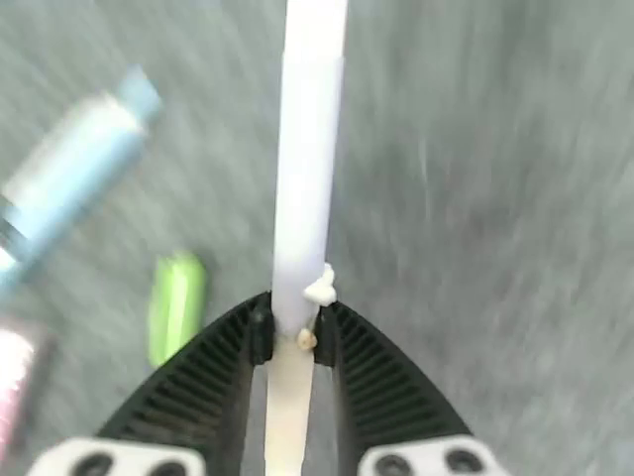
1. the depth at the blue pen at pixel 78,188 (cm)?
15.1cm
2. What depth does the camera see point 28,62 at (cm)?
14.4cm
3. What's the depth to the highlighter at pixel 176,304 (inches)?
6.2in
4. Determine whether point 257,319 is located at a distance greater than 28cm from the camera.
no
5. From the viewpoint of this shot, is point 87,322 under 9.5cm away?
no
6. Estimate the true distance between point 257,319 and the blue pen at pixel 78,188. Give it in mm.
83mm
